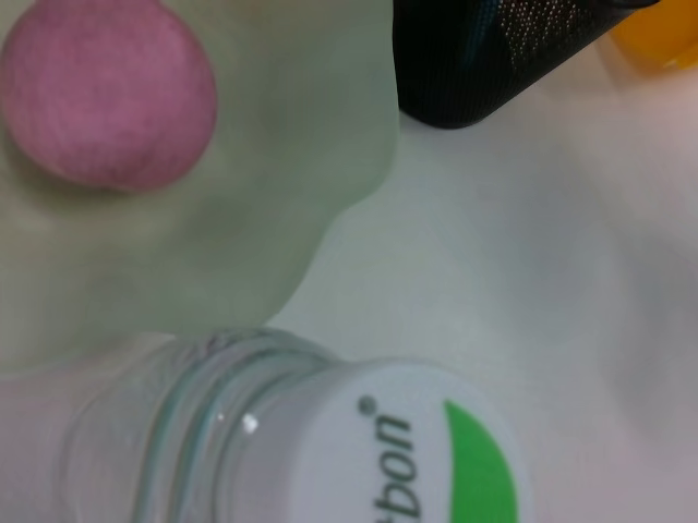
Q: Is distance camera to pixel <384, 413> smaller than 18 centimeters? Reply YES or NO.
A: YES
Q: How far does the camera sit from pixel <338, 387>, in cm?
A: 7.5
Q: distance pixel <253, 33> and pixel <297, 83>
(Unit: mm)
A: 30
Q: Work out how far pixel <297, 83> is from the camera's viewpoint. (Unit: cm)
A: 27.3
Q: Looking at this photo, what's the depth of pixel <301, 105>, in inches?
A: 10.7
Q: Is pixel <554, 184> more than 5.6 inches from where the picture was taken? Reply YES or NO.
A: YES
